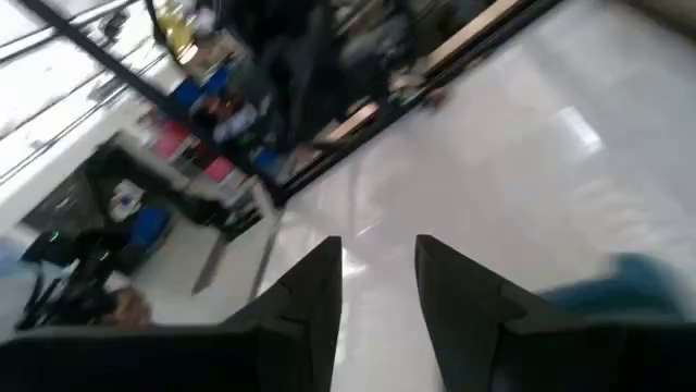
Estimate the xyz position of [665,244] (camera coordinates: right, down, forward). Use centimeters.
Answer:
(24.4, 3.8, 26.6)

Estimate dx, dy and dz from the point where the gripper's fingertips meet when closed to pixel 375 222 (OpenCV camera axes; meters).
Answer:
(0.037, 0.026, 0.464)

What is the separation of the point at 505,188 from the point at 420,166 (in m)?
0.183

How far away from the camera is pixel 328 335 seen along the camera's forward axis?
80mm

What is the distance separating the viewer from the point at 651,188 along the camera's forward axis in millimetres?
299

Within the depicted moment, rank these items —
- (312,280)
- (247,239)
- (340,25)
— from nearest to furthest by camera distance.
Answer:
1. (312,280)
2. (340,25)
3. (247,239)

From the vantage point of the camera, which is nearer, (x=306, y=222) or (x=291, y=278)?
(x=291, y=278)

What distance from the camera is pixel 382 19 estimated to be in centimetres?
24.9

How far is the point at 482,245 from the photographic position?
39.0 centimetres

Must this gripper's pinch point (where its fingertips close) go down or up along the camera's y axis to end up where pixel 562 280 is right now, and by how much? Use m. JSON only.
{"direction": "down", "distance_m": 0.055}

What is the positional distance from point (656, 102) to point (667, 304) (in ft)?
0.776

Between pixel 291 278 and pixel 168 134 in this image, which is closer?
pixel 291 278

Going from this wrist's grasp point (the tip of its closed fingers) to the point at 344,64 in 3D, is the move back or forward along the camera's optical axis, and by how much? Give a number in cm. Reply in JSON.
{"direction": "forward", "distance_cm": 14.2}

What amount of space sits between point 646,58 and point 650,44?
24 mm

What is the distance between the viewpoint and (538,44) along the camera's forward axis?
0.561 m

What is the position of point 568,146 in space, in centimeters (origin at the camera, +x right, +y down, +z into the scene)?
(24.9, -5.5, 39.2)

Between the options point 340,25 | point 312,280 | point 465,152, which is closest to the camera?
point 312,280

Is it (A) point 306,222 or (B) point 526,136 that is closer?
(B) point 526,136

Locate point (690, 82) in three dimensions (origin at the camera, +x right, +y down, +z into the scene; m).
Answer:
(0.330, -0.108, 0.336)

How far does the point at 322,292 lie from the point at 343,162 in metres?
0.772

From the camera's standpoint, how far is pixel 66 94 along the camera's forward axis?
11.384 ft

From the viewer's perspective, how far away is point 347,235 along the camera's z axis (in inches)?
23.91

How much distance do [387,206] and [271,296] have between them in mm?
516

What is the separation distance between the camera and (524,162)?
42.2 cm

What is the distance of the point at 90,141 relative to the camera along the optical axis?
11.731ft

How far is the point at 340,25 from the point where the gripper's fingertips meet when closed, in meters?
0.195

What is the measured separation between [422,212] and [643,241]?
25.9cm
